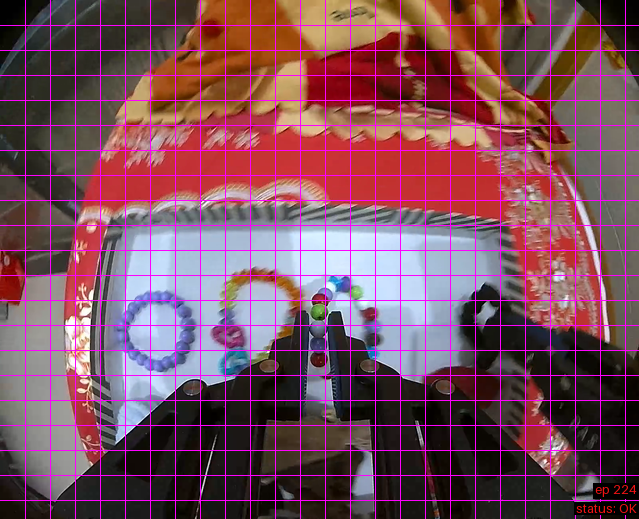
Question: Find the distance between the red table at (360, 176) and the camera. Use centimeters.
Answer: That's 20.9 cm.

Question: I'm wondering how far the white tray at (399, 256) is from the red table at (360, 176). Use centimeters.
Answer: About 8.0 cm.

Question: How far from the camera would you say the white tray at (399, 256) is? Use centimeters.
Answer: It's 18.3 cm away.

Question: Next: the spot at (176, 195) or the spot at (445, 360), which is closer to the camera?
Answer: the spot at (445, 360)

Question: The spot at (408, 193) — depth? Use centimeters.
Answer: 20.7 cm, roughly.

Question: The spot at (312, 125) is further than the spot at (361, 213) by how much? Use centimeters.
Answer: The spot at (312, 125) sits 6.0 cm further back.

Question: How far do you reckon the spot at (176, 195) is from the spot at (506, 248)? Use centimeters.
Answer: Estimated: 29.4 cm.

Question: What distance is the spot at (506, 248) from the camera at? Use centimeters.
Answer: Around 16.3 cm.

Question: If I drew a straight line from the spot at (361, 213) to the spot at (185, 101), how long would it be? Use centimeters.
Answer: Around 25.3 cm, point to point.

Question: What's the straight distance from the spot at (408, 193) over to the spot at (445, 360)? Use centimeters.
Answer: Looks like 14.7 cm.

